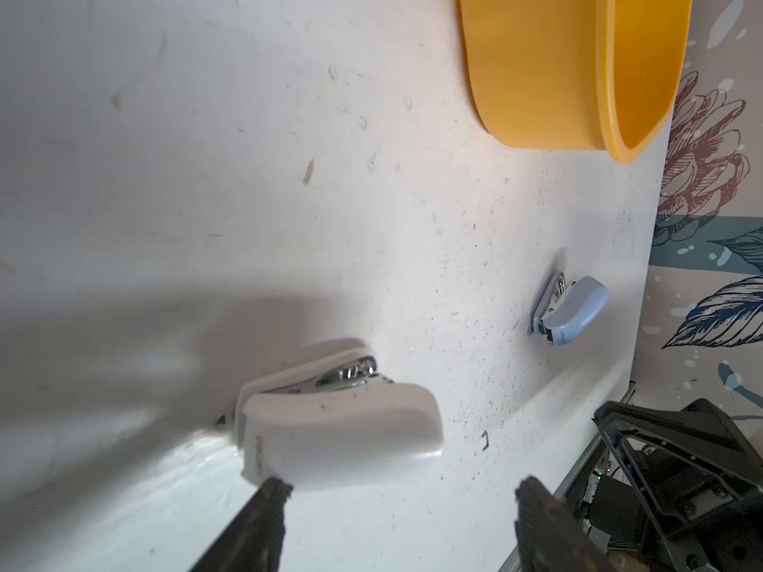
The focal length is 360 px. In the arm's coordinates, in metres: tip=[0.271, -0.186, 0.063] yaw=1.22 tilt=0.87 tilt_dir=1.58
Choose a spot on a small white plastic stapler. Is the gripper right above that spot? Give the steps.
Small white plastic stapler: pixel (340, 425)
Spot straight below the gripper: (365, 475)
Gap right in the picture ~ -0.003 m
Gap up in the picture ~ 0.013 m
Picture right, in the arm's axes = (cos(yaw), sin(yaw)) = (cos(1.22), sin(1.22)) = (0.344, 0.939)
Picture up, in the arm's axes = (-sin(yaw), cos(yaw)) = (-0.939, 0.344)
Move = gap right * picture right + gap up * picture up = -0.003 * (0.344, 0.939) + 0.013 * (-0.939, 0.344) = (-0.013, 0.002) m
Target = tip + move = (0.271, -0.186) + (-0.013, 0.002) = (0.258, -0.184) m
Distance to move = sqrt((-0.013)**2 + 0.002**2) = 0.013 m
Lined up (within 0.02 m)? 0.013 < 0.02, so yes
